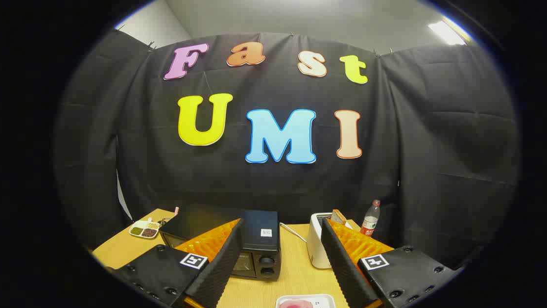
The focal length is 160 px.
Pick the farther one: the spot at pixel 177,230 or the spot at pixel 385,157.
The spot at pixel 385,157
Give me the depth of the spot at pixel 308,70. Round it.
76 centimeters
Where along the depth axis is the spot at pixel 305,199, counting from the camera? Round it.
76 centimeters
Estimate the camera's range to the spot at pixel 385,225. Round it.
68 centimeters
